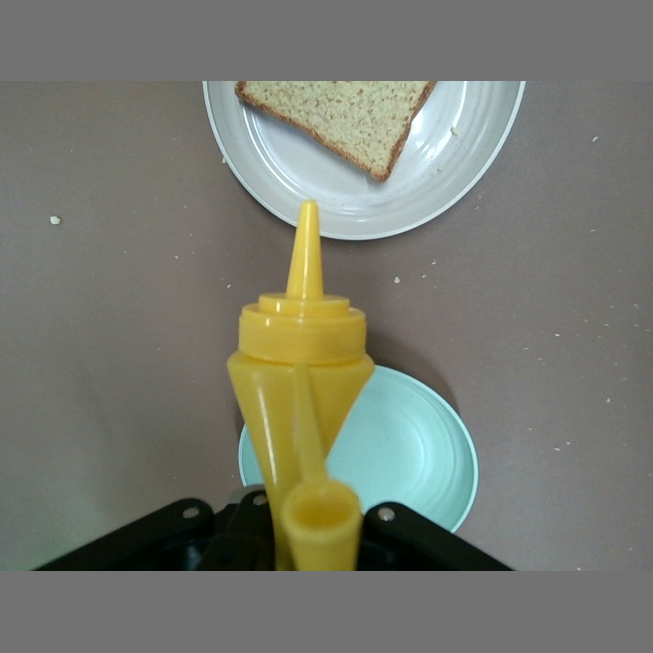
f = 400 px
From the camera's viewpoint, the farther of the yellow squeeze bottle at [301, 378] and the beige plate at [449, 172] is the beige plate.
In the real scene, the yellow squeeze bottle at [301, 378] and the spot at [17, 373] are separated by 39.2 centimetres, point to point.
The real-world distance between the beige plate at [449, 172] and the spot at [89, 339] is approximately 33.2 centimetres.
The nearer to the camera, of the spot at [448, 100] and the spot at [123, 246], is the spot at [448, 100].
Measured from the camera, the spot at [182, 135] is 29.0 centimetres away.
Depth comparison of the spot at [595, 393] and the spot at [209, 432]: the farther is the spot at [209, 432].
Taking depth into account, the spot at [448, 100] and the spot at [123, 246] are 26.8 centimetres apart.
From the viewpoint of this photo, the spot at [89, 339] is 35.5 centimetres away.
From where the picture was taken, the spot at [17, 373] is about 37.7 centimetres away.
